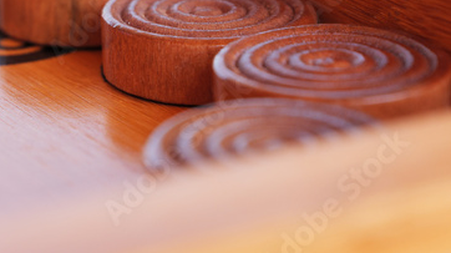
The distance from the camera to the wooden game piece at (x=244, y=128) is 0.173m.
At full length, the wooden game piece at (x=244, y=128) measures close to 0.028m.
